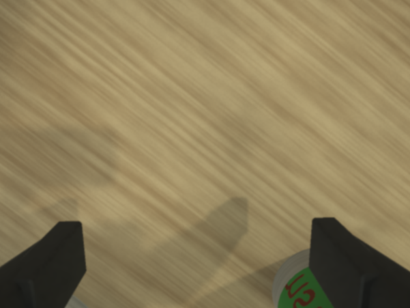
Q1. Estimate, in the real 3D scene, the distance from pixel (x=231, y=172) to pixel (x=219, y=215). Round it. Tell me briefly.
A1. Straight-line distance, pixel (x=231, y=172) to pixel (x=219, y=215): 2 cm.

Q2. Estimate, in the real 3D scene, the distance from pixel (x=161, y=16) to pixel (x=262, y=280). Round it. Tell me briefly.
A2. Straight-line distance, pixel (x=161, y=16) to pixel (x=262, y=280): 14 cm.

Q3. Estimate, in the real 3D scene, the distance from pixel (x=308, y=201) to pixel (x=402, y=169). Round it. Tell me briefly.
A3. Straight-line distance, pixel (x=308, y=201) to pixel (x=402, y=169): 5 cm.

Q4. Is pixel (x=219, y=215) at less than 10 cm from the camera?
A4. Nope.

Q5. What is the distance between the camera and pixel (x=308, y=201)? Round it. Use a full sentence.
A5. In camera coordinates, pixel (x=308, y=201) has a depth of 15 cm.

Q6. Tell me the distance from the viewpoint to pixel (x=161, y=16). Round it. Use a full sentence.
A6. The estimated depth of pixel (x=161, y=16) from the camera is 14 cm.

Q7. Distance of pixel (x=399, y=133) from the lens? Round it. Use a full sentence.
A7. The distance between the lens and pixel (x=399, y=133) is 15 cm.

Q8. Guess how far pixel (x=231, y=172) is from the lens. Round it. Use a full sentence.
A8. Looking through the camera, pixel (x=231, y=172) is about 15 cm away.

